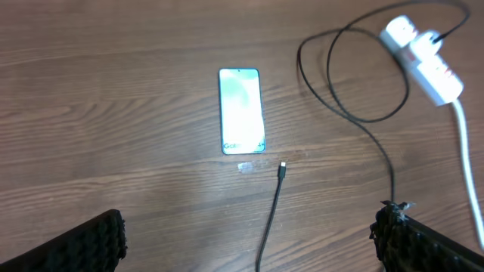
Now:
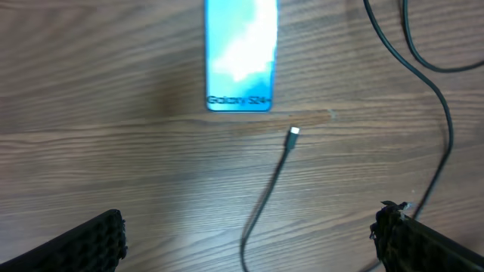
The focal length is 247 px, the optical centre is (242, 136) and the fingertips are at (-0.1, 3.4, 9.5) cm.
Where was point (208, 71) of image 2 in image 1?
[223, 129]
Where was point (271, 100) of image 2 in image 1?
[264, 144]
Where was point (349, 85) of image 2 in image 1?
[312, 133]
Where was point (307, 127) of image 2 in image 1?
[291, 162]
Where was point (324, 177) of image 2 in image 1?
[311, 199]
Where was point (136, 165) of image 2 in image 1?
[172, 198]
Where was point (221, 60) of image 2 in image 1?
[230, 122]
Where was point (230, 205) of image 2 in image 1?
[243, 228]
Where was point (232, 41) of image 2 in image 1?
[236, 111]
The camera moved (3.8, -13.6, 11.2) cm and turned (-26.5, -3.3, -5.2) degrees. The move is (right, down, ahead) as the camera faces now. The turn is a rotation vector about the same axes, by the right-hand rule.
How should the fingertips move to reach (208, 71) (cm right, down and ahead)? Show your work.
In image 1: (223, 129)
Lens distortion: small
Without the rotation = (223, 129) rotated by (26.5, 3.3, 5.2) degrees = (242, 3)
Disparity in y = 3 - 71 = -68 px
Pixels from centre = 3 - 136 = -133 px
Depth = (focal length × move down - pixels from centre × move ahead) / disparity = (247 × (-13.6) - (-133) × 11.2) / (-68) = (-3359.2 - (-1489.6)) / (-68) = -1869.6 / (-68) = 27.5 cm
Right of the camera = (x - centre x) × depth / focal length = (208 - 242) × 27.5 / 247 = -3.8 cm
Down from the camera = (y - centre y) × depth / focal length = (71 - 136) × 27.5 / 247 = -7.2 cm
Offset = (right, down, depth) - fingertips = (-3.8, -7.2, 27.5) - (-0.1, 3.4, 9.5) = (-3.7, -10.6, 18.0) cm
If I closed now, would that point be between the fingertips? no
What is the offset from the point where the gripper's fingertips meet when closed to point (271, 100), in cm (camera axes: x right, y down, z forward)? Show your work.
In image 1: (264, 144)
Lens distortion: small
Without the rotation = (264, 144) rotated by (26.5, 3.3, 5.2) degrees = (286, 25)
Disparity in y = 25 - 100 = -75 px
Pixels from centre = 25 - 136 = -111 px
Depth = (focal length × move down - pixels from centre × move ahead) / disparity = (247 × (-13.6) - (-111) × 11.2) / (-75) = (-3359.2 - (-1243.2)) / (-75) = -2116 / (-75) = 28.2 cm
Right of the camera = (x - centre x) × depth / focal length = (271 - 242) × 28.2 / 247 = 3.3 cm
Down from the camera = (y - centre y) × depth / focal length = (100 - 136) × 28.2 / 247 = -4.1 cm
Offset = (right, down, depth) - fingertips = (3.3, -4.1, 28.2) - (-0.1, 3.4, 9.5) = (3.4, -7.5, 18.7) cm
If I closed now, would that point be between the fingertips? no
